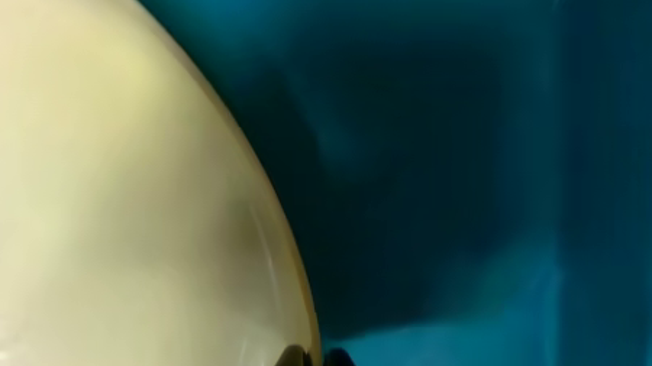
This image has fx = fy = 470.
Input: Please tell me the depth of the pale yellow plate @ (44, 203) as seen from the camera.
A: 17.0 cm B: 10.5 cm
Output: B
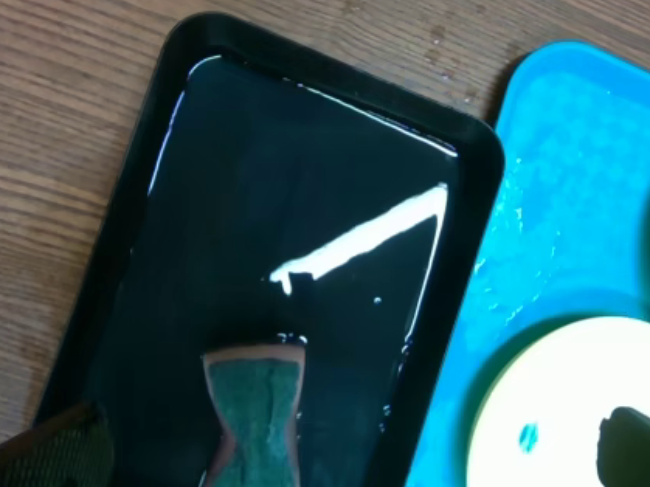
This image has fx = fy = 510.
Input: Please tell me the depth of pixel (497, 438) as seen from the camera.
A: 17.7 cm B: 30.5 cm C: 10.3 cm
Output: B
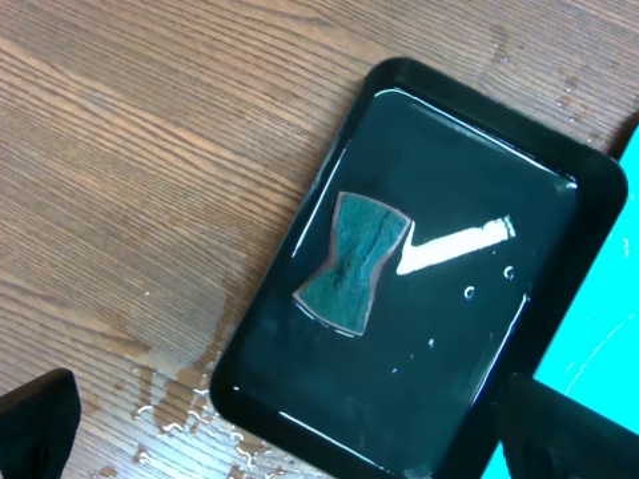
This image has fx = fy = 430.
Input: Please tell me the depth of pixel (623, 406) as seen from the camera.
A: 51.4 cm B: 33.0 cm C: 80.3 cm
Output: B
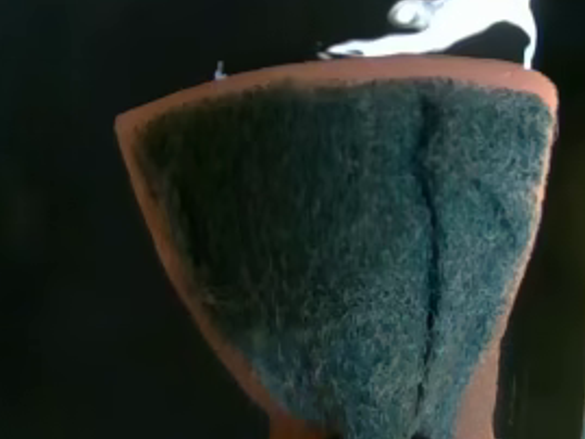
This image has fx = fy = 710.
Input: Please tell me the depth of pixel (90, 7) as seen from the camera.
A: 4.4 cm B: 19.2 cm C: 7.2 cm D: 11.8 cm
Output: B
